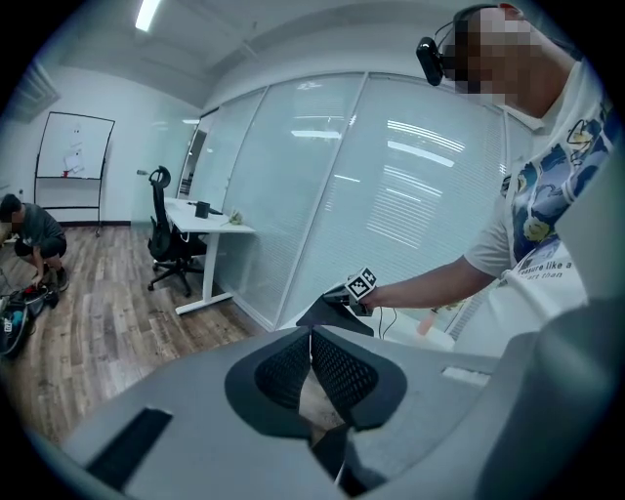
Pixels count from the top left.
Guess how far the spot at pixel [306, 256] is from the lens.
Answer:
108.8 centimeters
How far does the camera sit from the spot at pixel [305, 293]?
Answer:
111.7 centimeters
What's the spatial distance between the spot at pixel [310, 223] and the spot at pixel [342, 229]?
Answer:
23.2 centimeters
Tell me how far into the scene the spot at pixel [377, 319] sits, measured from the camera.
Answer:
65.2 centimeters
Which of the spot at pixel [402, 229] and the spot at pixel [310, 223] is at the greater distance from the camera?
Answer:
the spot at pixel [310, 223]
